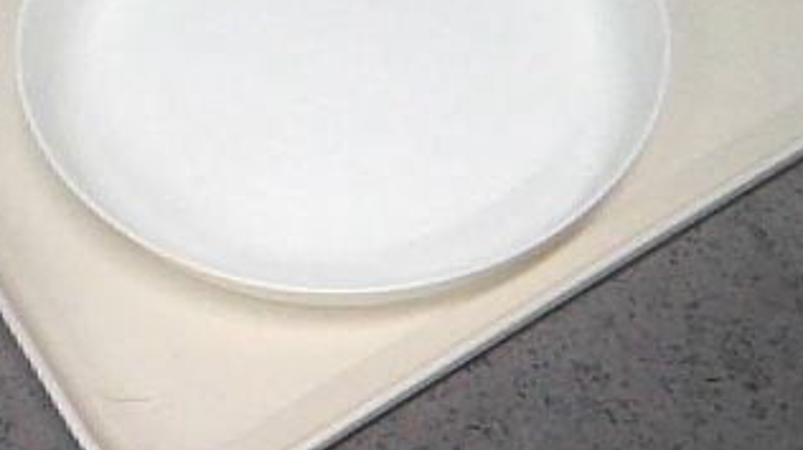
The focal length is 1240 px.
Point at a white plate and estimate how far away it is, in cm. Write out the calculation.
Position in the image: (344, 54)
Endpoints: (19, 55), (667, 55)
Apparent span = 667 − 19 = 648 px
Physical span ≈ 18.1 cm
Depth = focal length × physical span ÷ apparent span = 1240 × 18.1 ÷ 648 = 34.6 cm
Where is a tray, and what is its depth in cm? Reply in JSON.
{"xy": [196, 390], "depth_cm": 31.3}
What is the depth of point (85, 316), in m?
0.325
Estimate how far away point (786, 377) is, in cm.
30.8
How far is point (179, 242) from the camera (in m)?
0.331
